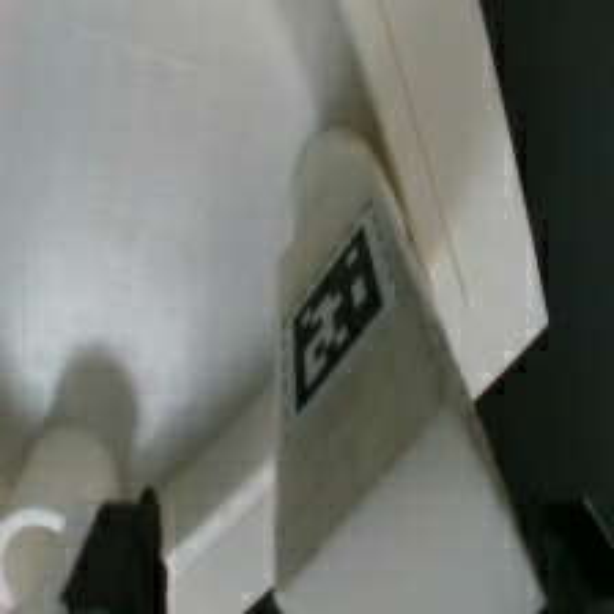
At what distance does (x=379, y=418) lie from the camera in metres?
0.064

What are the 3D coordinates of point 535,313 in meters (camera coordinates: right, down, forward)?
(0.068, 0.002, 0.132)

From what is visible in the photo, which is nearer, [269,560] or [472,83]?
[472,83]

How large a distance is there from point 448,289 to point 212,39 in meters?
0.080

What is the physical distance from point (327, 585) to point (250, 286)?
0.093 metres

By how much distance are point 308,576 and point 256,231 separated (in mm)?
91

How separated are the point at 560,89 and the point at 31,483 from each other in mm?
188

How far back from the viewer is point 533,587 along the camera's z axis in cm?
6.6

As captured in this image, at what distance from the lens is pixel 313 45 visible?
13.0 centimetres

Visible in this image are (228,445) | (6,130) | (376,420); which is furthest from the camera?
(228,445)

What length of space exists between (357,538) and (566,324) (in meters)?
0.140

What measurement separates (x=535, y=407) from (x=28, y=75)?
189 mm

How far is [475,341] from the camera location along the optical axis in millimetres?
132

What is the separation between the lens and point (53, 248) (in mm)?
139

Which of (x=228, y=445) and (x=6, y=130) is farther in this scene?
(x=228, y=445)

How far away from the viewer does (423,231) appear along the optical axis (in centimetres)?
12.1

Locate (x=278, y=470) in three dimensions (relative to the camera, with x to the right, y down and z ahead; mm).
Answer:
(-6, 17, 78)

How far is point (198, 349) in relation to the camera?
15.3cm

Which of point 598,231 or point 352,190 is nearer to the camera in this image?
point 352,190

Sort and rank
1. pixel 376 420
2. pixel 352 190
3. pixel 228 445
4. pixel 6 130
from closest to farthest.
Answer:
pixel 376 420, pixel 352 190, pixel 6 130, pixel 228 445

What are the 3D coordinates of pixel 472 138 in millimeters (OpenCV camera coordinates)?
(43, -24, 115)

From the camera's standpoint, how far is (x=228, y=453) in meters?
0.154

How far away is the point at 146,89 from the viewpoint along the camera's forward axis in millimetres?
129
